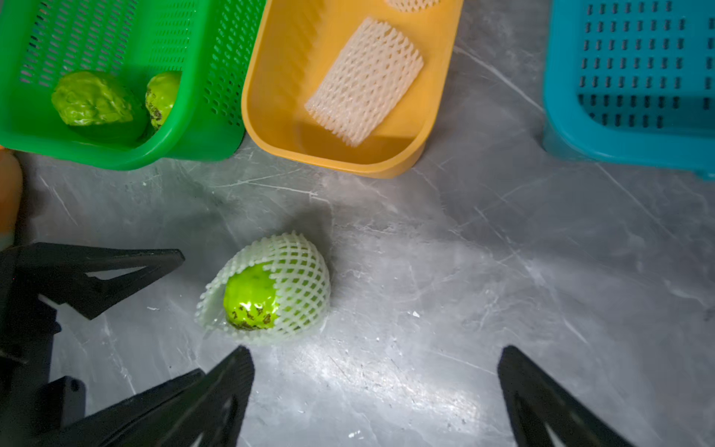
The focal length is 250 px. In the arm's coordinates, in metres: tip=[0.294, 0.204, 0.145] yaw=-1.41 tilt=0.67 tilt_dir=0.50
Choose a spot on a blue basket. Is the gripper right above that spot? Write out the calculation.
Blue basket: pixel (629, 94)
Where the gripper would land: (408, 303)
Error right in the picture: about 0.179 m
Error up in the picture: about 0.158 m
Picture right, in the arm's axes = (cos(yaw), sin(yaw)) = (cos(-1.41), sin(-1.41)) = (0.160, -0.987)
Picture up, in the arm's axes = (-sin(yaw), cos(yaw)) = (0.987, 0.160)
Move = error right * picture right + error up * picture up = 0.179 * (0.160, -0.987) + 0.158 * (0.987, 0.160) = (0.185, -0.151) m
Goal = tip + move = (0.294, 0.204) + (0.185, -0.151) = (0.479, 0.053) m
Length of the move = sqrt(0.185^2 + (-0.151)^2) = 0.239 m
Lined up (within 0.02 m)? 0.239 >= 0.02, so no
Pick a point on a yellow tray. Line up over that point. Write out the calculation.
Yellow tray: pixel (306, 30)
Where the gripper would land: (408, 303)
Error right in the picture: about -0.094 m
Error up in the picture: about 0.249 m
Picture right, in the arm's axes = (cos(yaw), sin(yaw)) = (cos(-1.41), sin(-1.41)) = (0.160, -0.987)
Picture up, in the arm's axes = (-sin(yaw), cos(yaw)) = (0.987, 0.160)
Move = error right * picture right + error up * picture up = -0.094 * (0.160, -0.987) + 0.249 * (0.987, 0.160) = (0.231, 0.133) m
Goal = tip + move = (0.294, 0.204) + (0.231, 0.133) = (0.525, 0.337) m
Length of the move = sqrt(0.231^2 + 0.133^2) = 0.267 m
Lined up before the move (within 0.02 m)? 0.267 >= 0.02, so no
